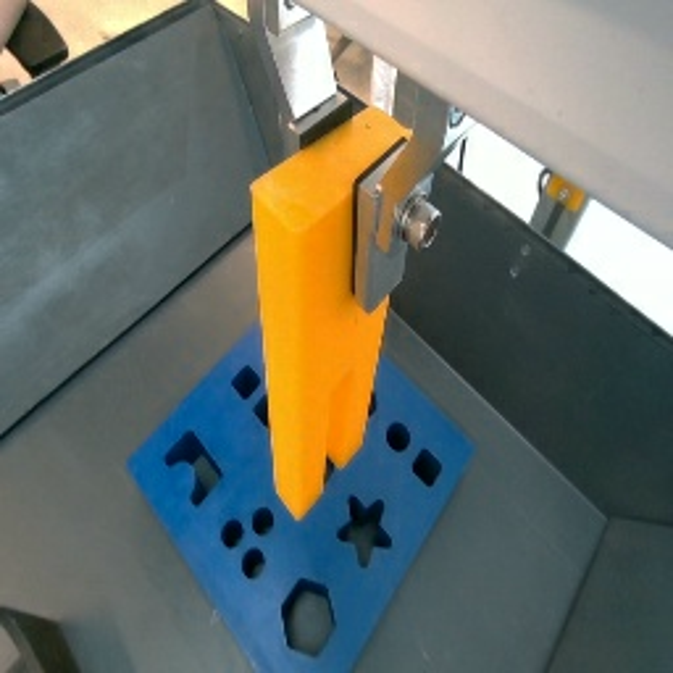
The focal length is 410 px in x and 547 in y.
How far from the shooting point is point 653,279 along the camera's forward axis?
1.358 ft

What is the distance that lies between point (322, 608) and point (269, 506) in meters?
0.085

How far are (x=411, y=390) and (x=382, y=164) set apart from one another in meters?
0.302

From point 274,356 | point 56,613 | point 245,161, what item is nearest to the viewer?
point 274,356

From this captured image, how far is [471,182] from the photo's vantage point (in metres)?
0.391

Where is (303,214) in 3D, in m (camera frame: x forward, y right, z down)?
(0.117, -0.007, -0.026)

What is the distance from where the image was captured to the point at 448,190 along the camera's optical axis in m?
0.408

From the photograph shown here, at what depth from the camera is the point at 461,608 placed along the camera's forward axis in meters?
0.370

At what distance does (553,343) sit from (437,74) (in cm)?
36.7

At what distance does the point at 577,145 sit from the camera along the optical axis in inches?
2.51

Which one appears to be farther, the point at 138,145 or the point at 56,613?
the point at 138,145

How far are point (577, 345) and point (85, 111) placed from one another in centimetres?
54.5

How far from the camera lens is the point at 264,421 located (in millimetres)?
418

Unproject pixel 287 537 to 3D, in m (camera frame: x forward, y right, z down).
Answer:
(0.346, -0.035, 0.128)

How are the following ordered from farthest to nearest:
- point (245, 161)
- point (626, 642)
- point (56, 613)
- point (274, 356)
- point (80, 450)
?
point (245, 161) → point (80, 450) → point (56, 613) → point (626, 642) → point (274, 356)

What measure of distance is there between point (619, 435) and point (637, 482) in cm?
3.8

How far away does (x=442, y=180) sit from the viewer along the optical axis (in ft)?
1.338

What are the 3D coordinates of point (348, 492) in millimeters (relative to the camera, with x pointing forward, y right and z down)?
(362, 17, 104)

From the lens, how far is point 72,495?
1.329 ft

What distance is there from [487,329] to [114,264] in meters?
0.422

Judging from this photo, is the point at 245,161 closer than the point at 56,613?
No

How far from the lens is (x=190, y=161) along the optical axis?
1.691 feet
